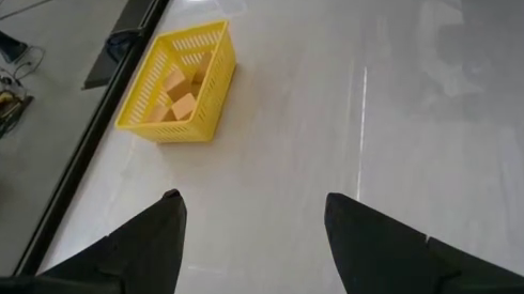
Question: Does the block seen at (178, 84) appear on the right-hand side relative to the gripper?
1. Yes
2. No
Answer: 2

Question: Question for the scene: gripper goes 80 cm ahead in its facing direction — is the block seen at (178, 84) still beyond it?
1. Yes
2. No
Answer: 2

